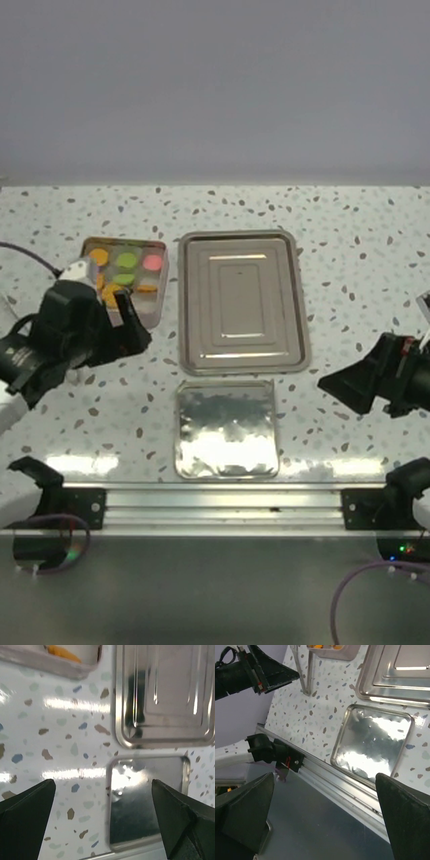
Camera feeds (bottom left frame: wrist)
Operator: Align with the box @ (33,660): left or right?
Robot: left
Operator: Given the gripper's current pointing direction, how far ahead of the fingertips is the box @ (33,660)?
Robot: ~15.5 centimeters
